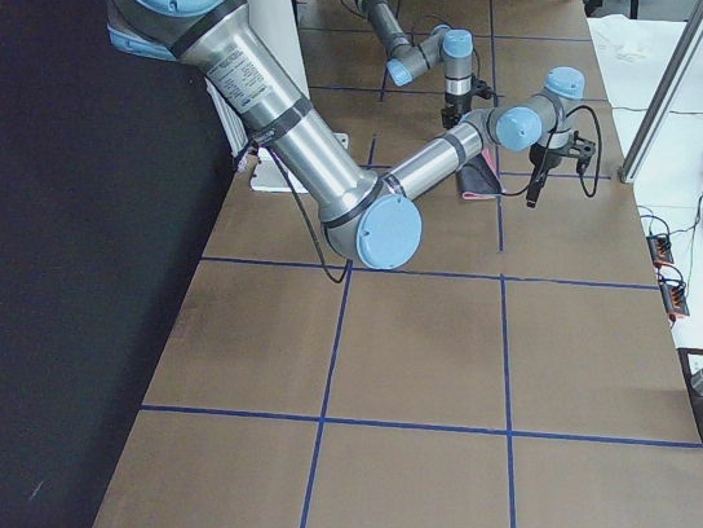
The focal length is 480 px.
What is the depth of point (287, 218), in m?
1.359
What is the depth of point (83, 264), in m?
0.940
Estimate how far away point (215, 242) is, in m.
1.305
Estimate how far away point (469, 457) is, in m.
0.978
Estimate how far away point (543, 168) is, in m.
1.072
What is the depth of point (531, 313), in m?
1.181
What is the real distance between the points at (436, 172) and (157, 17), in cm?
52.8
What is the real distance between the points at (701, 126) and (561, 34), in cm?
65.9
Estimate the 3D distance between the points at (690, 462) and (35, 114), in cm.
135.4
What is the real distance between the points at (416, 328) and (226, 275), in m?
0.519
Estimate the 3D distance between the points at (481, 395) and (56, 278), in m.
0.862
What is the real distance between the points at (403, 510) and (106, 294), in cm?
77.2
